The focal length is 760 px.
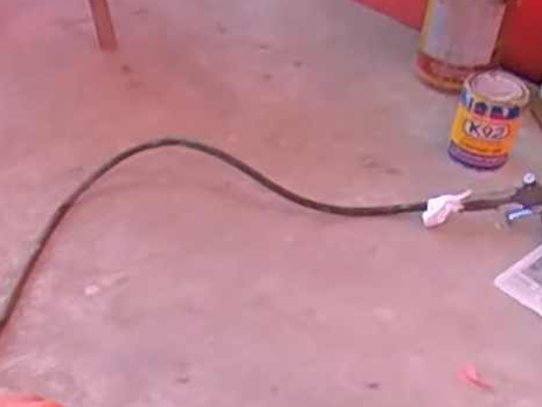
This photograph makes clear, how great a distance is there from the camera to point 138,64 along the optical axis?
5.018 ft

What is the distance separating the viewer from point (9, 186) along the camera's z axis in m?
1.176

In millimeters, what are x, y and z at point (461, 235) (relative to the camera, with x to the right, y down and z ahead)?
(291, 49, 1177)

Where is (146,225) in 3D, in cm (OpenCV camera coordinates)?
(-18.4, 3.2, 112.2)

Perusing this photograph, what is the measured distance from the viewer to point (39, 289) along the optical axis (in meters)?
1.014

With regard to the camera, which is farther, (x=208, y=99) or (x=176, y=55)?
(x=176, y=55)

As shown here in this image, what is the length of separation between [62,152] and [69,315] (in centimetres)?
38.1

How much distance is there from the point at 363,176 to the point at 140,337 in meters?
0.527

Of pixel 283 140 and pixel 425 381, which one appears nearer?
pixel 425 381

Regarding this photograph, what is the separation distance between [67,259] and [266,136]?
46.2 centimetres

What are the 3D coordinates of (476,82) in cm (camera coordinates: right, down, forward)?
(33.4, -19.7, 127.3)

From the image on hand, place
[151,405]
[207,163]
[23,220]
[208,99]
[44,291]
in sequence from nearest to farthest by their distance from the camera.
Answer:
[151,405] < [44,291] < [23,220] < [207,163] < [208,99]

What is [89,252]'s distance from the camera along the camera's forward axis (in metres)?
1.059

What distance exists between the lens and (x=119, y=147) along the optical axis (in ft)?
4.058

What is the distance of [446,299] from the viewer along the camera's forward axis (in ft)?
3.496

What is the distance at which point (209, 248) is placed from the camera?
1103 millimetres

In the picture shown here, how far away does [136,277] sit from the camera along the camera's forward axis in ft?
3.400

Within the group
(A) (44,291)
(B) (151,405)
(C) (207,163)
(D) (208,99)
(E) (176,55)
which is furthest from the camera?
(E) (176,55)

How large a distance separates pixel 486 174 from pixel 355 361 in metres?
0.513

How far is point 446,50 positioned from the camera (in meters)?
1.505

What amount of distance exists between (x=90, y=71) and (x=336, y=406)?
92.8 cm

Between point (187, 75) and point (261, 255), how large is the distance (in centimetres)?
51.2
